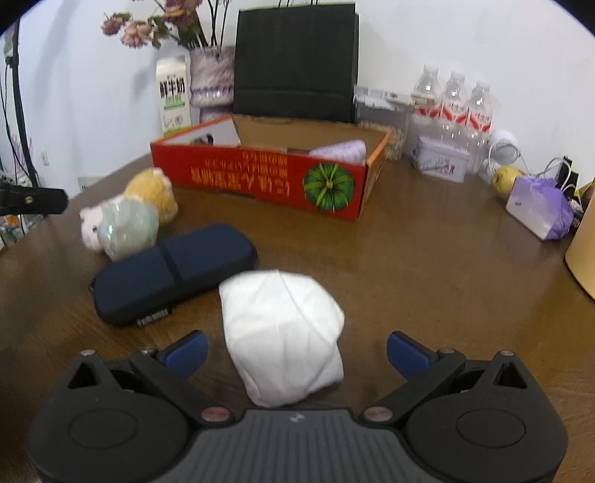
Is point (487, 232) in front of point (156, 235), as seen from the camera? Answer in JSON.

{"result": false}

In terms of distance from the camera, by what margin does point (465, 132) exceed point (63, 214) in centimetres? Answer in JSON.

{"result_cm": 12.0}

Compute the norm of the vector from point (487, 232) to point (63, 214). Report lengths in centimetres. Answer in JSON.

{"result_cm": 66.0}

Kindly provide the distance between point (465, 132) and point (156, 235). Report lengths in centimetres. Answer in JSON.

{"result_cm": 59.5}

